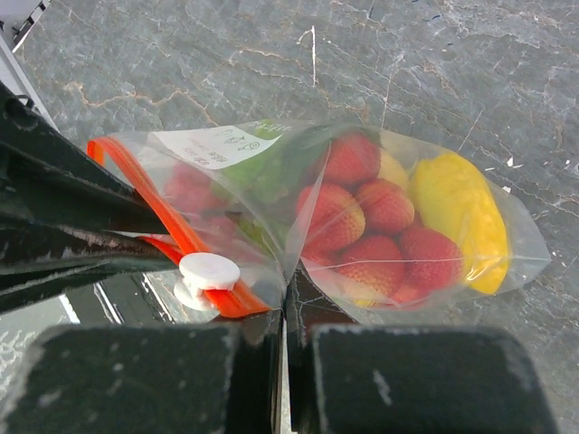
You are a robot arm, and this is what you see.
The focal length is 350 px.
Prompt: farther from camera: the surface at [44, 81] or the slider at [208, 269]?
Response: The surface at [44, 81]

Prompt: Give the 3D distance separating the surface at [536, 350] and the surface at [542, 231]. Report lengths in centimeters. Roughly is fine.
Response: About 10 cm

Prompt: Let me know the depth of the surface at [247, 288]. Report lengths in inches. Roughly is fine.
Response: About 4 in

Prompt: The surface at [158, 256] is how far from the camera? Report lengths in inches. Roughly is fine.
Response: About 5 in

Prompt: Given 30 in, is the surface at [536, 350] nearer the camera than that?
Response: Yep

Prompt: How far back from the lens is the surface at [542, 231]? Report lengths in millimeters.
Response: About 296 mm

